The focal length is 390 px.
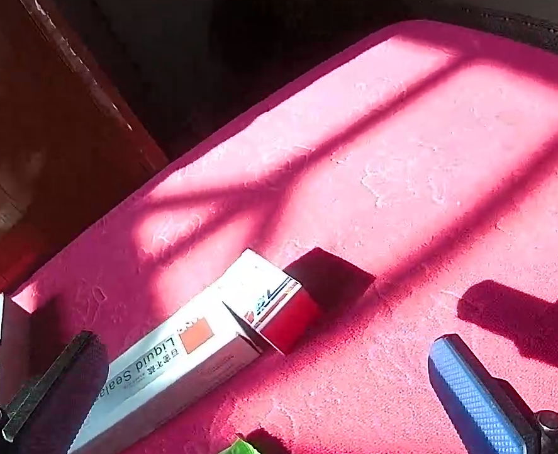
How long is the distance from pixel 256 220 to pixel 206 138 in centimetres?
17.6

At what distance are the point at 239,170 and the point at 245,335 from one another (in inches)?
7.10

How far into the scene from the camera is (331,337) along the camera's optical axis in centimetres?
20.5

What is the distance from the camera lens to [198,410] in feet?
0.682

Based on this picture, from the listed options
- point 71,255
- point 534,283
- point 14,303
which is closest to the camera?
point 534,283

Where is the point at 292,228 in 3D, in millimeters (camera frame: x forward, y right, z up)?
(272, 9, -1)

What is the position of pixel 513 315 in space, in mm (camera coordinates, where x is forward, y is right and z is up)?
(166, 118, -44)

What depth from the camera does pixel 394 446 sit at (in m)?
0.153

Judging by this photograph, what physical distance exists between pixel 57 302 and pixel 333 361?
0.296 m

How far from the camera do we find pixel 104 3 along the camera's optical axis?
1273mm

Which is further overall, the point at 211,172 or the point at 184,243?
the point at 211,172

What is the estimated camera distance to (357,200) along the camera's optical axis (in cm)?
26.2

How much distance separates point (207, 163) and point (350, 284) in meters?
0.217

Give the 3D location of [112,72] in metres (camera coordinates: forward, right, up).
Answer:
(0.359, -0.174, 0.164)

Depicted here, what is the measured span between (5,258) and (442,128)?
48.4cm

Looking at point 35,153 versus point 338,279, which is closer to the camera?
point 338,279

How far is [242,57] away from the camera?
1466mm

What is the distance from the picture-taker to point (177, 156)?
42.3 cm

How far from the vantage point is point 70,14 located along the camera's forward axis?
319 mm

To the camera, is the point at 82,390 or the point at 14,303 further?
the point at 14,303

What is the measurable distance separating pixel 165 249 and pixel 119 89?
17.4 centimetres

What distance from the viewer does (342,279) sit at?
0.745 ft

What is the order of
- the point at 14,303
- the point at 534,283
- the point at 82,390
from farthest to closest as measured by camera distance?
1. the point at 14,303
2. the point at 534,283
3. the point at 82,390
